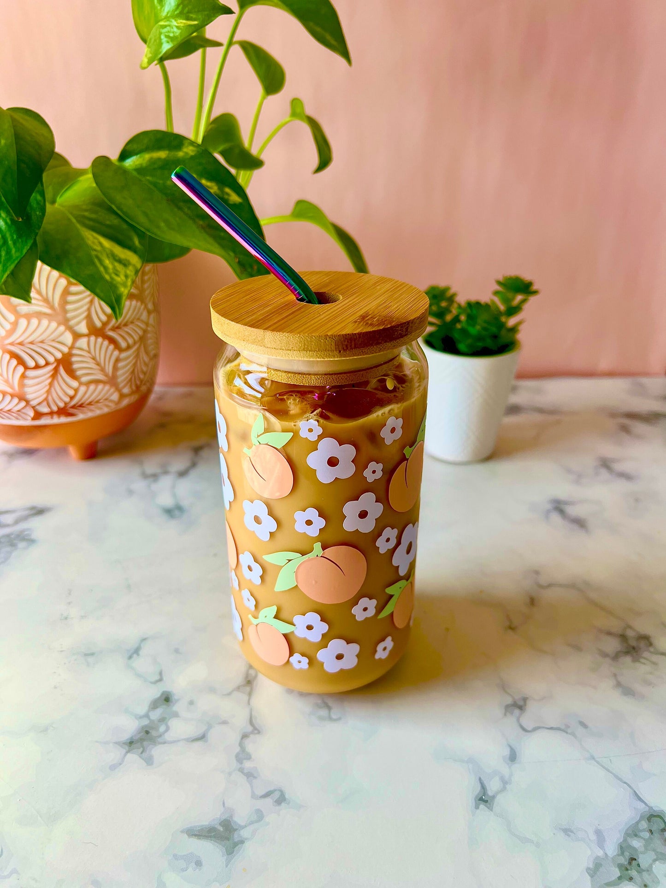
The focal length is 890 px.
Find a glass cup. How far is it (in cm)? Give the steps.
Location: (321, 475)
Opposite edges: (318, 273), (321, 692)
Size in the image = √((321 − 318)² + (692 − 273)²) = 419 px
Physical size ≈ 14.4 cm
Depth = focal length × physical size ÷ size in the image = 890 × 14.4 ÷ 419 = 30.6 cm
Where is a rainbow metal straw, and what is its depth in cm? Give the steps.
Location: (244, 234)
Opposite edges: (175, 170), (317, 303)
Size in the image = √((317 − 175)² + (303 − 170)²) = 195 px
Physical size ≈ 6.2 cm
Depth = focal length × physical size ÷ size in the image = 890 × 6.2 ÷ 195 = 28.3 cm
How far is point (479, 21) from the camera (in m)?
0.50
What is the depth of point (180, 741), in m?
0.33
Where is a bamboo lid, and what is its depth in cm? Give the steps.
Location: (321, 325)
Opposite edges: (212, 320), (427, 314)
Size in the image = √((427 − 212)² + (320 − 314)²) = 215 px
Physical size ≈ 6.8 cm
Depth = focal length × physical size ÷ size in the image = 890 × 6.8 ÷ 215 = 28.1 cm
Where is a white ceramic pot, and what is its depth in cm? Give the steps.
Location: (466, 403)
Opposite edges: (449, 462), (480, 357)
Size in the image = √((480 − 449)² + (462 − 357)²) = 109 px
Physical size ≈ 6.0 cm
Depth = focal length × physical size ÷ size in the image = 890 × 6.0 ÷ 109 = 49.0 cm
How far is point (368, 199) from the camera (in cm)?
54.7
